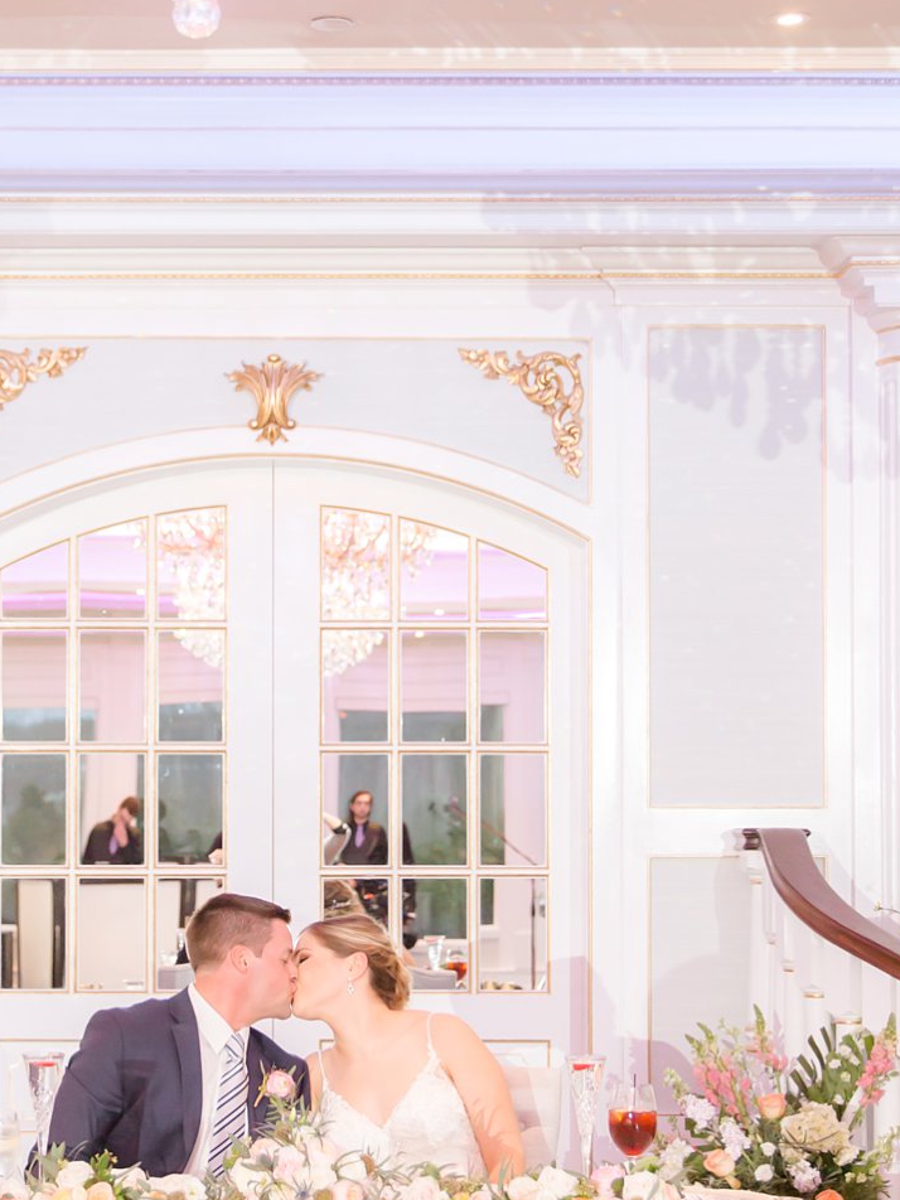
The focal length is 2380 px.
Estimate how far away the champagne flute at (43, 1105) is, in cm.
447.7
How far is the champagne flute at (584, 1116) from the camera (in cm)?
415.6
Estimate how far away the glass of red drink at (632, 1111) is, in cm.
424.6
